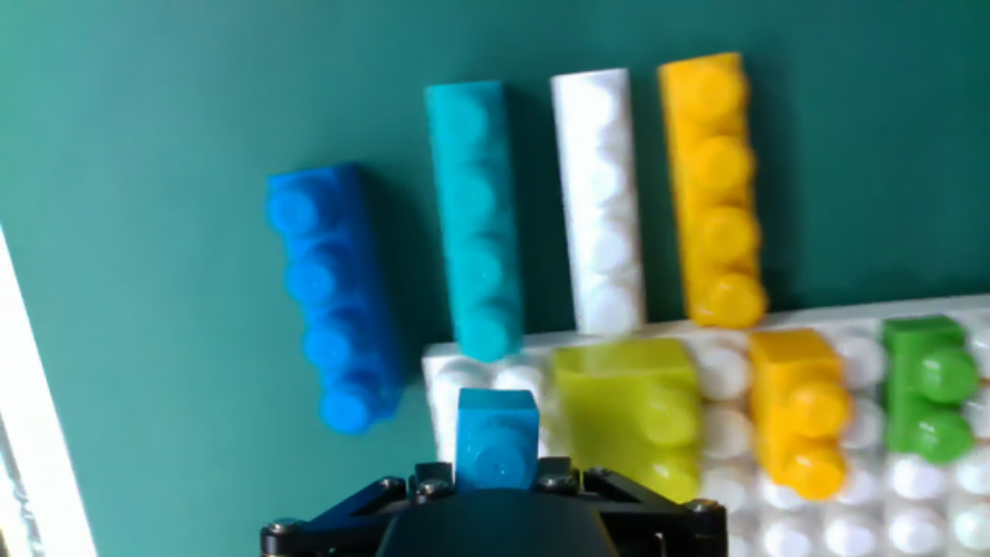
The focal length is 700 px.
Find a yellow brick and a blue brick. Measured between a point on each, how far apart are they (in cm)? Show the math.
Yellow brick: pixel (627, 381), depth ≈ 31.0 cm
Blue brick: pixel (466, 107), depth ≈ 29.2 cm
Gap in the image plane ≈ 13.7 cm
Depth gap = 31.0 - 29.2 = 1.8 cm
Straight-line distance = sqrt(gap in the image plane^2 + depth gap^2) = sqrt(13.7^2 + 1.8^2) = 13.8 cm
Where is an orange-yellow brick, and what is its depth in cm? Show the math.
Pixel: (703, 82)
Edges: (700, 58), (731, 327)
Size in pixels = sqrt((731 - 700)^2 + (327 - 58)^2) = 271 px
Real size ≈ 12.5 cm
Distance = focal length * real size / size in pixels = 700 * 12.5 / 271 = 32.3 cm
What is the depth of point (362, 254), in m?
0.342
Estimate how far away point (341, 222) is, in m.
0.322
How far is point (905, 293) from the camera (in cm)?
36.4
